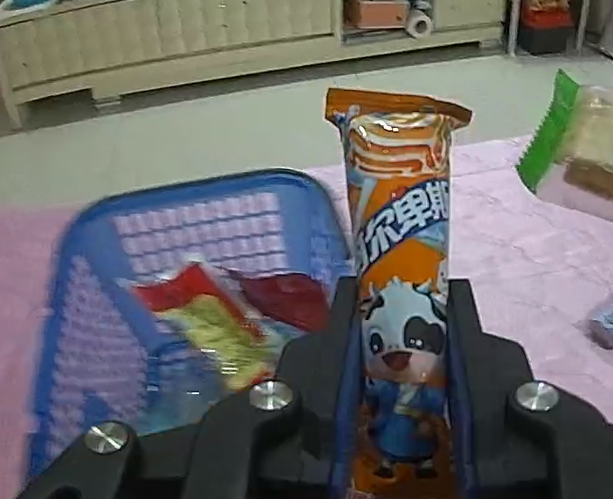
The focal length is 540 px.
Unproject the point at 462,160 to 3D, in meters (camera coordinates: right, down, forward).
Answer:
(0.159, -0.089, 0.530)

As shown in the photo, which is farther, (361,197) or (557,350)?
(557,350)

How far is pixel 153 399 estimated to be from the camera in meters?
0.363

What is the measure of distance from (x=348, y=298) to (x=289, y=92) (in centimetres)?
146.2

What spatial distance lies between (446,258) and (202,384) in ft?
0.747

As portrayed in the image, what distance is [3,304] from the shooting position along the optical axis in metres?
0.433

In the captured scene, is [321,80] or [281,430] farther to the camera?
[321,80]

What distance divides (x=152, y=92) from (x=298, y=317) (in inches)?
54.80

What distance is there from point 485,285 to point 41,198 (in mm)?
1158

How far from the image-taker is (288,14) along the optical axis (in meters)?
1.441

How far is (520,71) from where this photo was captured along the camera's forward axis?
150.7 cm

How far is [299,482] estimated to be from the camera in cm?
7.5

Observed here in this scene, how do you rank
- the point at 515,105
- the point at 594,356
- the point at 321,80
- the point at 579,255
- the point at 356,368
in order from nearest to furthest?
the point at 356,368, the point at 594,356, the point at 579,255, the point at 515,105, the point at 321,80

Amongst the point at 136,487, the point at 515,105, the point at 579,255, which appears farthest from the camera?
the point at 515,105

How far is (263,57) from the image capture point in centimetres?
151.4

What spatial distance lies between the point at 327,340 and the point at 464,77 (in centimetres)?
156.1

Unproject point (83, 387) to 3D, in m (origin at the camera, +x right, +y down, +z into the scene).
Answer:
(-0.124, 0.079, 0.275)

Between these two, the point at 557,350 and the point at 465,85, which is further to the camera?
the point at 465,85

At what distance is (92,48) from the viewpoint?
1.392 metres

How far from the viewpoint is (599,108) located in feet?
0.488

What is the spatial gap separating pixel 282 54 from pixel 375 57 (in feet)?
1.012

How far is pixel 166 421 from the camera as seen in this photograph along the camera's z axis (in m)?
0.301

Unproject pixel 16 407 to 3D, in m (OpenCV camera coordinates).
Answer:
(-0.222, 0.127, 0.357)
